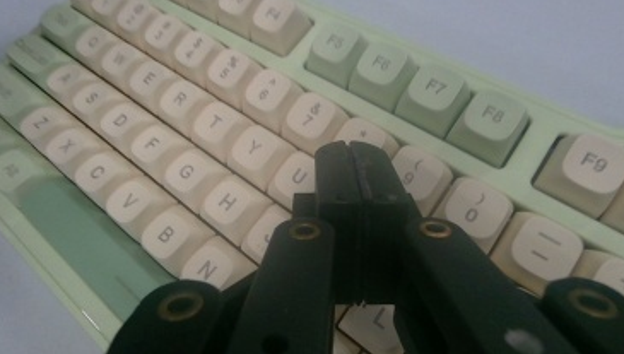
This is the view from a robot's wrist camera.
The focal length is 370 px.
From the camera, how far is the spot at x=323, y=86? Around 12.8cm.
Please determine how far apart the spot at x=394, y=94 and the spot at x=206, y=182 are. Around 6.5cm.
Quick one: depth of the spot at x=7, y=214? Around 13.5cm.
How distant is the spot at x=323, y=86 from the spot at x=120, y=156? Around 7.6cm.
